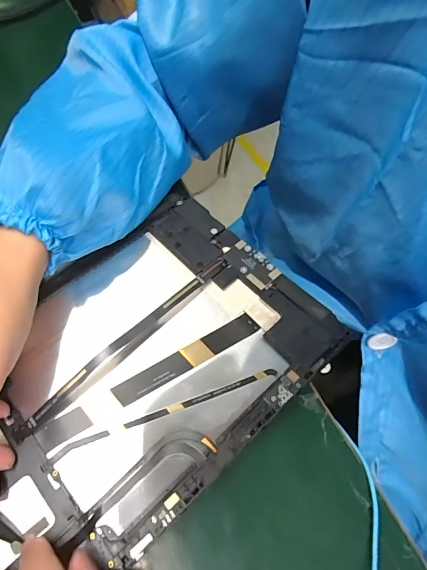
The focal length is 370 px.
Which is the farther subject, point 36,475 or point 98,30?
point 98,30

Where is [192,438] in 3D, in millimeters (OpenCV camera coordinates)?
(-14, 82, 199)

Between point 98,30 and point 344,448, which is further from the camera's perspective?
point 98,30

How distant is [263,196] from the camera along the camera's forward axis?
1.635 ft

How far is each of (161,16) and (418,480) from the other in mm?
428

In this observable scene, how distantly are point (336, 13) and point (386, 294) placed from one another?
0.17m

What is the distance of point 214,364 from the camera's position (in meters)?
0.22

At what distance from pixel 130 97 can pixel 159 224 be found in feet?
0.29

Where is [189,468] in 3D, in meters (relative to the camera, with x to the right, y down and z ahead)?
(-0.015, 0.094, 0.191)

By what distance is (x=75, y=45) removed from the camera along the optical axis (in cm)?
27.4

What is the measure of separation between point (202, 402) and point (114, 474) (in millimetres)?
60

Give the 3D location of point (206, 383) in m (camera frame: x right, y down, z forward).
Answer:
(-0.007, 0.057, 0.217)

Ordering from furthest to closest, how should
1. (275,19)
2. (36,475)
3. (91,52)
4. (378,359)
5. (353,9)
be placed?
1. (378,359)
2. (91,52)
3. (275,19)
4. (353,9)
5. (36,475)

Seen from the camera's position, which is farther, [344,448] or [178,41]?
[178,41]

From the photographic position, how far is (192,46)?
25.3 cm

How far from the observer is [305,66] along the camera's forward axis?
0.24 meters

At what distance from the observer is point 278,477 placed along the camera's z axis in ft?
0.70

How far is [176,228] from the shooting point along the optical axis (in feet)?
0.86

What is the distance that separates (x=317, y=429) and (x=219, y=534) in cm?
7.9

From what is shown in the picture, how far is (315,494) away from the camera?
0.21 meters

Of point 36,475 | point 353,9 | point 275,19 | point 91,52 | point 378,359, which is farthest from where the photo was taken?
point 378,359

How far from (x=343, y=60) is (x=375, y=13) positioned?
2.5 cm

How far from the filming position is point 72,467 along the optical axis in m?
0.18
